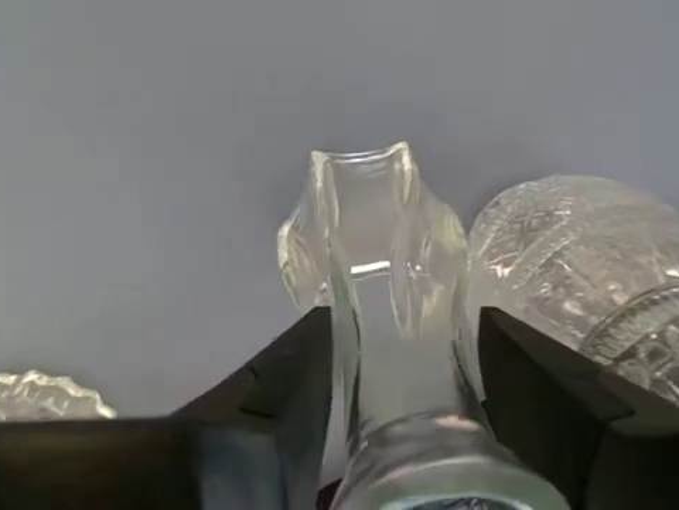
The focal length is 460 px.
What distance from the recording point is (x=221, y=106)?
157 millimetres

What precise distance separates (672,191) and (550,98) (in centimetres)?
7.0

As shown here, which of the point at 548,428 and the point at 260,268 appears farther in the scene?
the point at 260,268

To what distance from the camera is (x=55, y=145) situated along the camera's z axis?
16.0cm

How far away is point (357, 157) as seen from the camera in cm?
16.6

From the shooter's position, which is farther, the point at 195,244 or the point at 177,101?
the point at 195,244

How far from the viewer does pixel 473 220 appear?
0.181 meters

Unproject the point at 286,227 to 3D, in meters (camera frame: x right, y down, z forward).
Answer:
(-0.020, -0.011, 0.177)

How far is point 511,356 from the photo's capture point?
3.48 inches

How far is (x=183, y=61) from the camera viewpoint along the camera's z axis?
0.494 feet

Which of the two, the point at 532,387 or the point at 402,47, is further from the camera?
the point at 402,47

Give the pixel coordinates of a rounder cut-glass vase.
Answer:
(594, 276)

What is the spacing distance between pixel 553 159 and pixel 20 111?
0.614 feet

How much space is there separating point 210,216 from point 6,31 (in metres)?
0.081

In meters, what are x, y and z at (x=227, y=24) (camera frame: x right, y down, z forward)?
(-0.035, -0.073, 0.147)

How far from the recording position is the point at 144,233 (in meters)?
0.175

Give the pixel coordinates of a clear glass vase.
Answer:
(375, 269)

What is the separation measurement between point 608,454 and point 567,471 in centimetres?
1.3

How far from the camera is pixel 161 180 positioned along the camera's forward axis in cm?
16.7
